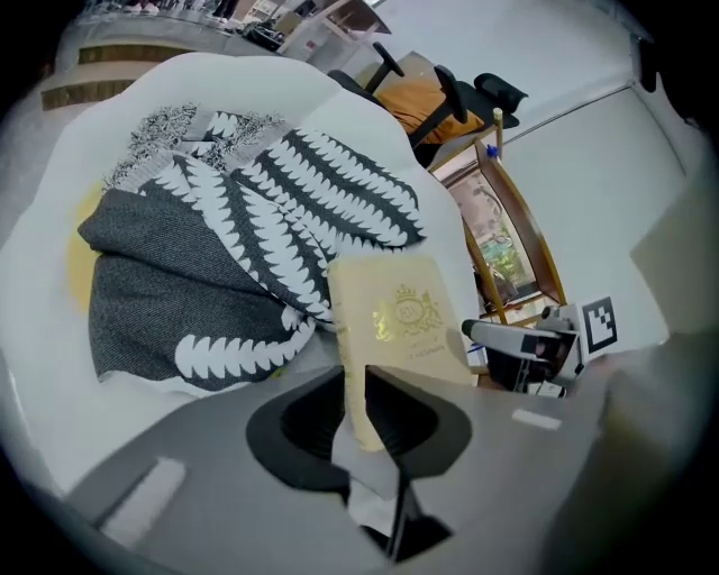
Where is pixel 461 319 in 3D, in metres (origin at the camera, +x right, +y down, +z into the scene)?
(0.227, 0.077, 0.327)

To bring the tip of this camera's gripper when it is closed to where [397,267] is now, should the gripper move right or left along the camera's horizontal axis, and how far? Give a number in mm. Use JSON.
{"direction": "right", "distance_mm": 45}

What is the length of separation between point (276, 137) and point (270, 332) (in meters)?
0.320

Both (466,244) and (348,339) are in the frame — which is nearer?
(348,339)

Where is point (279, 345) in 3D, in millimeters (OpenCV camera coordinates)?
(-102, 82, 208)

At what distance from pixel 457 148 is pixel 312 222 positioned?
641mm

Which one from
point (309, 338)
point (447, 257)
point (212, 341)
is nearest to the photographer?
point (212, 341)

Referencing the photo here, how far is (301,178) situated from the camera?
0.256 metres

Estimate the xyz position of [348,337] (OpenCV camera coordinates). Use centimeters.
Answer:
(-0.7, 5.6, 17.1)

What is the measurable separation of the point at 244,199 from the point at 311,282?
0.142 m

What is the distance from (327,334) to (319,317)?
6.2 cm

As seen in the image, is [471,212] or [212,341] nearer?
[212,341]

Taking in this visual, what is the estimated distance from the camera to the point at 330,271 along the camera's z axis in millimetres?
195

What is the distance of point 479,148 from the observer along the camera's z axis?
1.392 ft

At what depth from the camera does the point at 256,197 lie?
196 millimetres

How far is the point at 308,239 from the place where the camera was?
9.14 inches

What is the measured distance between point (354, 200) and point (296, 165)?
12.0 centimetres

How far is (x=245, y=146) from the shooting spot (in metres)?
0.195

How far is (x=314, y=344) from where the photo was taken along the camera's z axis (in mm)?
251

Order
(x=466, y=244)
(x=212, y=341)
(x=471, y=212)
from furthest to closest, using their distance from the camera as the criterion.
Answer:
(x=471, y=212) > (x=466, y=244) > (x=212, y=341)

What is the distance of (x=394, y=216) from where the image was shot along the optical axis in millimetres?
252

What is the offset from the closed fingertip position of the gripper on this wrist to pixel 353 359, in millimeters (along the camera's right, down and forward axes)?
(-11, 24, 54)

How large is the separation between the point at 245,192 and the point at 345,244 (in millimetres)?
160

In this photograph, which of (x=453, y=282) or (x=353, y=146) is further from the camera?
(x=453, y=282)

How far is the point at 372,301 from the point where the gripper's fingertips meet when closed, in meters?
0.086

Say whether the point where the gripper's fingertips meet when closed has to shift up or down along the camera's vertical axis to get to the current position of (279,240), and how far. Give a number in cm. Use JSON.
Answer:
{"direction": "up", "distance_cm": 10.9}

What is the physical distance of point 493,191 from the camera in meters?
0.683
